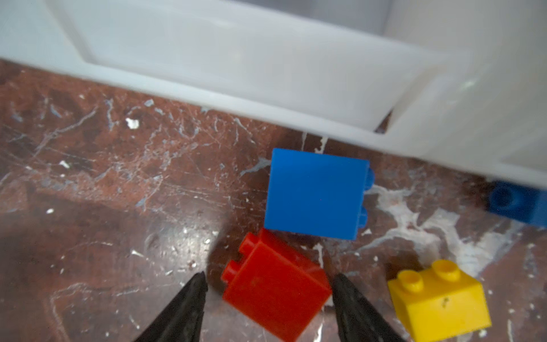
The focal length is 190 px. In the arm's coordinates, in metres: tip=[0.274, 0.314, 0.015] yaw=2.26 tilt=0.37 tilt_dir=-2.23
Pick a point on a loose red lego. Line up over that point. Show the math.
Loose red lego: at (275, 293)
Spot straight below the gripper: (264, 282)
Gap right in the picture: about 0.006 m
Gap up in the picture: about 0.003 m
Picture right, in the arm's axes = (cos(yaw), sin(yaw)) = (cos(2.26), sin(2.26)) = (-0.636, 0.772)
Picture up, in the arm's axes = (-sin(yaw), cos(yaw)) = (-0.772, -0.636)
Move = gap right * picture right + gap up * picture up = 0.006 * (-0.636, 0.772) + 0.003 * (-0.772, -0.636) = (-0.006, 0.003) m
New position = tip + move = (0.274, 0.314) + (-0.006, 0.003) = (0.268, 0.317) m
Length of the move = sqrt((-0.006)^2 + 0.003^2) = 0.007 m
Lined up before moving (within 0.02 m)? 0.007 < 0.02, so yes
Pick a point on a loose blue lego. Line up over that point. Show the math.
Loose blue lego: at (313, 192)
Spot straight below the gripper: (264, 282)
Gap right in the picture: about 0.021 m
Gap up in the picture: about 0.045 m
Picture right, in the arm's axes = (cos(yaw), sin(yaw)) = (cos(2.26), sin(2.26)) = (-0.636, 0.772)
Picture up, in the arm's axes = (-sin(yaw), cos(yaw)) = (-0.772, -0.636)
Move = gap right * picture right + gap up * picture up = 0.021 * (-0.636, 0.772) + 0.045 * (-0.772, -0.636) = (-0.048, -0.012) m
New position = tip + move = (0.274, 0.314) + (-0.048, -0.012) = (0.226, 0.302) m
Length of the move = sqrt((-0.048)^2 + (-0.012)^2) = 0.049 m
Lined up before moving (within 0.02 m)? 0.049 >= 0.02, so no
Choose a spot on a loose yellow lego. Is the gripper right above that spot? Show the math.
Loose yellow lego: at (438, 302)
Spot straight below the gripper: (264, 282)
Gap right in the picture: about 0.075 m
Gap up in the picture: about 0.001 m
Picture right, in the arm's axes = (cos(yaw), sin(yaw)) = (cos(2.26), sin(2.26)) = (-0.636, 0.772)
Picture up, in the arm's axes = (-sin(yaw), cos(yaw)) = (-0.772, -0.636)
Move = gap right * picture right + gap up * picture up = 0.075 * (-0.636, 0.772) + 0.001 * (-0.772, -0.636) = (-0.048, 0.057) m
New position = tip + move = (0.274, 0.314) + (-0.048, 0.057) = (0.226, 0.371) m
Length of the move = sqrt((-0.048)^2 + 0.057^2) = 0.075 m
Lined up (within 0.02 m)? 0.075 >= 0.02, so no
